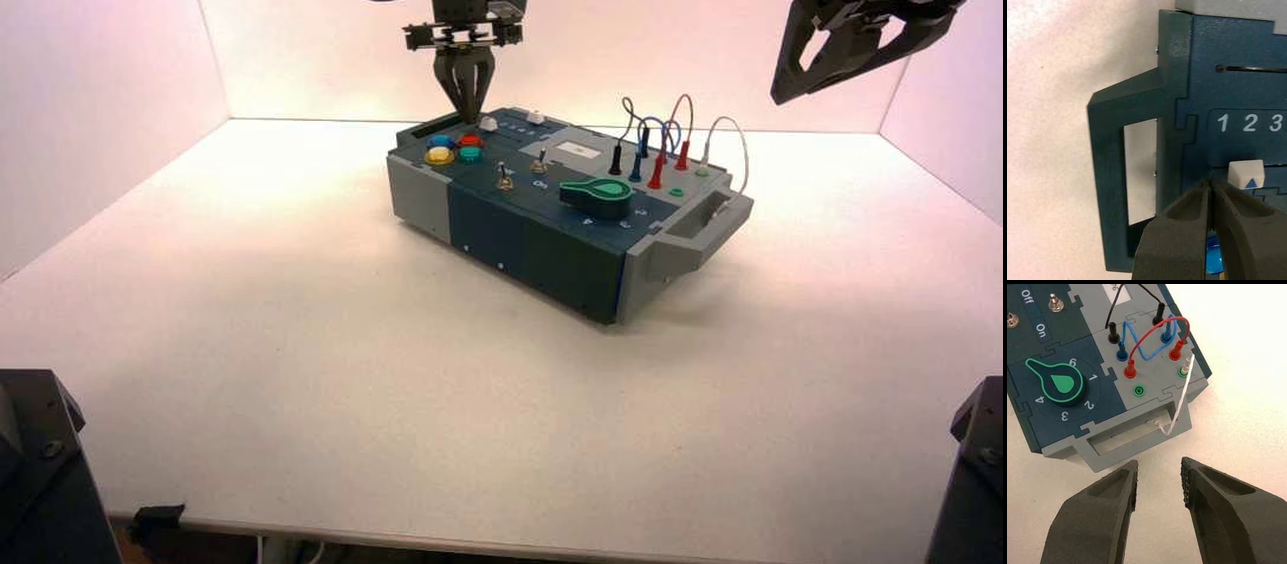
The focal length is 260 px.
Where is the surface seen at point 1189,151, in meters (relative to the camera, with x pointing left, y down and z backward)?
(-0.023, 0.006, -0.139)

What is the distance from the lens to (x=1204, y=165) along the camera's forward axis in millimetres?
143

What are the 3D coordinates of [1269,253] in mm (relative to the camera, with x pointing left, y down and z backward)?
(-33, 30, -65)

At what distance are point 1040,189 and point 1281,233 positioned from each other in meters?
0.230

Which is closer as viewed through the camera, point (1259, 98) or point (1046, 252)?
point (1259, 98)

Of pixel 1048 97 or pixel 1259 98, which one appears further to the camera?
pixel 1048 97

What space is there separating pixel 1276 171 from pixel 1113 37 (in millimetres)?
146

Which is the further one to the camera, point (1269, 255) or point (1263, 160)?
point (1263, 160)

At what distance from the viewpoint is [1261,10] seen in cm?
10.7

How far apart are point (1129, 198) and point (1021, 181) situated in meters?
0.095

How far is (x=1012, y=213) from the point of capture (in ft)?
0.880

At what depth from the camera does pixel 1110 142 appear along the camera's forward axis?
0.445 ft

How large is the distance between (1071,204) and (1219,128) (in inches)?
7.26

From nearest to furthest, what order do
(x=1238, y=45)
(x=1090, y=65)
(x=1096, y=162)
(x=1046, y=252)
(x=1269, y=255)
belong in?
(x=1269, y=255) → (x=1238, y=45) → (x=1096, y=162) → (x=1090, y=65) → (x=1046, y=252)

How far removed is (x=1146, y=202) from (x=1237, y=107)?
163 mm

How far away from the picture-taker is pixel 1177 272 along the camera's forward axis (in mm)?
68

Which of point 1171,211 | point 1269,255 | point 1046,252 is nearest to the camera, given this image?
point 1269,255

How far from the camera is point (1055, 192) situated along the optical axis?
0.258 m

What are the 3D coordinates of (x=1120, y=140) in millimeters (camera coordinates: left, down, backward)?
(12, 0, -136)

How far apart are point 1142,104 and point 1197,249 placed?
75 millimetres

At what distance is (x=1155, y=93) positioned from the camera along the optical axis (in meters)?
0.124

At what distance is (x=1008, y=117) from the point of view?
0.735 ft

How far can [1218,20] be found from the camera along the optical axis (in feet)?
0.356
